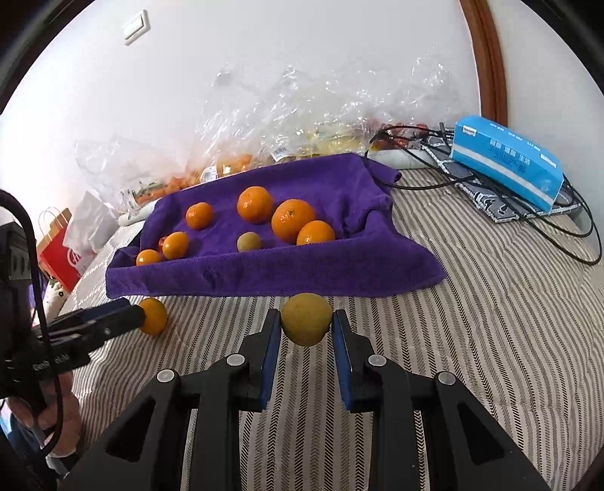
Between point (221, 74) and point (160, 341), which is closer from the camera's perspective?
point (160, 341)

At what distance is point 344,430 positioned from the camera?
100 mm

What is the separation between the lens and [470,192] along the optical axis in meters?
0.22

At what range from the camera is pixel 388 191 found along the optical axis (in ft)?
0.87

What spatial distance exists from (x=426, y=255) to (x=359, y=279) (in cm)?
5.7

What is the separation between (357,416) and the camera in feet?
0.34

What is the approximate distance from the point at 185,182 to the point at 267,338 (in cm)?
50.3

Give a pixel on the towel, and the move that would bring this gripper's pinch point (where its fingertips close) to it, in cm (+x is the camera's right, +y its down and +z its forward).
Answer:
(264, 264), offset (-3.3, -3.1, 4.5)

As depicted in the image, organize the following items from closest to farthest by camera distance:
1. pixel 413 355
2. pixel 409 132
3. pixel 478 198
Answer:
1. pixel 413 355
2. pixel 478 198
3. pixel 409 132

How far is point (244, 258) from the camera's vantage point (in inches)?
6.90

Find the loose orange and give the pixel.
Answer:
(153, 315)

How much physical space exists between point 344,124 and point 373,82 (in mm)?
141

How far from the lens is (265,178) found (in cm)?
33.5

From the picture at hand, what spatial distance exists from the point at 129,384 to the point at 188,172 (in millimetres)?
474

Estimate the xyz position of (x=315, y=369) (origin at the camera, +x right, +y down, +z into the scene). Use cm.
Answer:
(0.5, 7.0, 13.4)

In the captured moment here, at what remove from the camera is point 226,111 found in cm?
37.9

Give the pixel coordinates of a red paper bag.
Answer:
(56, 257)

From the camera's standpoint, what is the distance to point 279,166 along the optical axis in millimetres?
327

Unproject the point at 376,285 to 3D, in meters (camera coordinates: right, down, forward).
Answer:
(0.051, 0.021, 0.162)

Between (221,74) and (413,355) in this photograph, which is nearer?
(413,355)

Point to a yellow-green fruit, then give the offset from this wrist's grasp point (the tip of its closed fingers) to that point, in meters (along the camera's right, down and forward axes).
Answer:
[307, 319], offset (-0.001, -0.006, -0.019)

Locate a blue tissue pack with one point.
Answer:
(505, 161)
